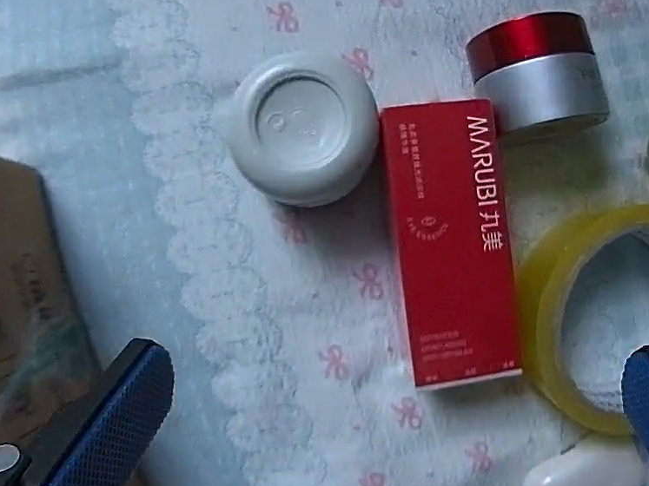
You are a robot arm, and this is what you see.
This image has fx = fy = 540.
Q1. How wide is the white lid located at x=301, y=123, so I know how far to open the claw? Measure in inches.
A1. About 2in

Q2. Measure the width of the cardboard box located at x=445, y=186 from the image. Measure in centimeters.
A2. About 4cm

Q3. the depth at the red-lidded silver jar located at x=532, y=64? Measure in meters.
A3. About 0.19m

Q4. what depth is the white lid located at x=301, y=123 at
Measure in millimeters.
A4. About 181mm

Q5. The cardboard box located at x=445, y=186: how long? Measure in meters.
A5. About 0.10m

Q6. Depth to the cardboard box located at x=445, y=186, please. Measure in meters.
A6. About 0.19m

